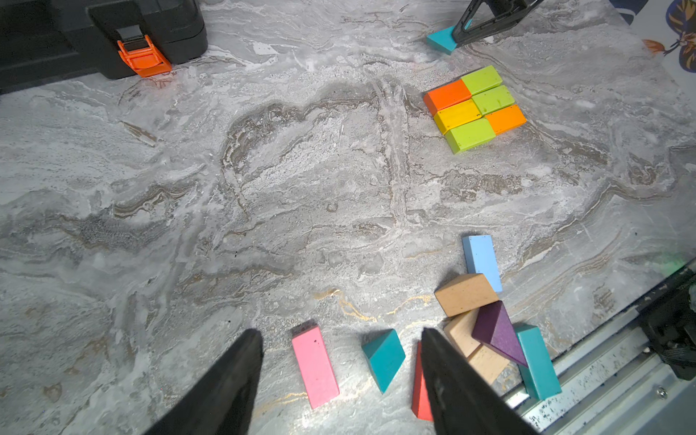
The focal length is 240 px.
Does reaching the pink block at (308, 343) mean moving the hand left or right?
To reach the pink block at (308, 343), the hand has to go left.
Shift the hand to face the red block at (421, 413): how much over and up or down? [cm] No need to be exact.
Aligning the claw with the red block at (421, 413) in the end effector's frame takes 8 cm right and 19 cm down.
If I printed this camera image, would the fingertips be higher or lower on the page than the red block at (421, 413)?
In the camera image, the fingertips appear higher than the red block at (421, 413).
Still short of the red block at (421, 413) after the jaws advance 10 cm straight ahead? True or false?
False.
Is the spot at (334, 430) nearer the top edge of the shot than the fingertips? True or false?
False.
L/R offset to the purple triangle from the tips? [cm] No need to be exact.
The lateral move that lines the hand up with the purple triangle is 15 cm right.
